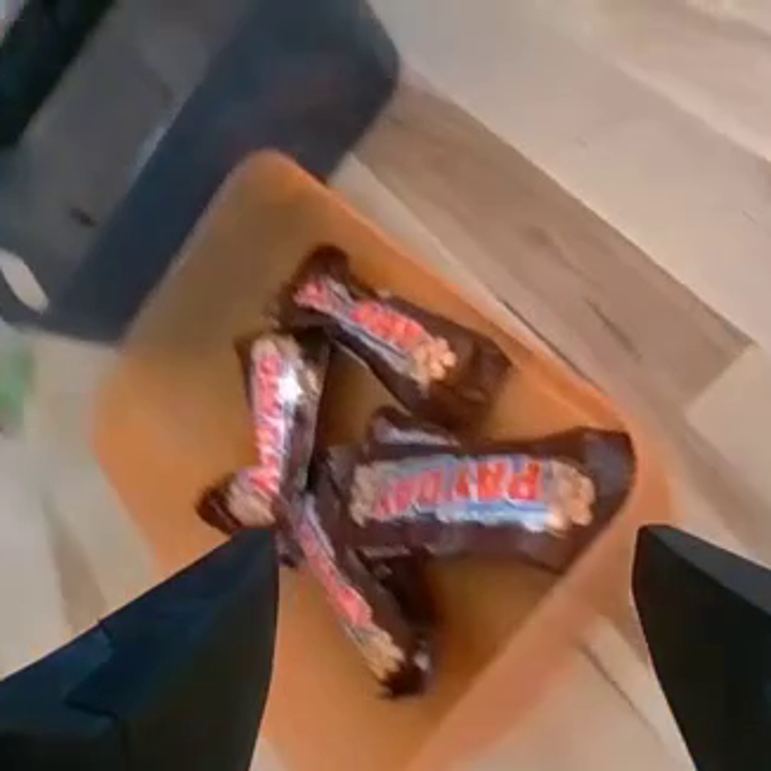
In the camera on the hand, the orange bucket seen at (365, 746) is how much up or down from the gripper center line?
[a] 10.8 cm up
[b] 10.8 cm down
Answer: [b] 10.8 cm down
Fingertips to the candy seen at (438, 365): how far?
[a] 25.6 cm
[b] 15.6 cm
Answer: [b] 15.6 cm
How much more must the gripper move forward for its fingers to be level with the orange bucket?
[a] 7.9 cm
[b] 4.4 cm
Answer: [a] 7.9 cm
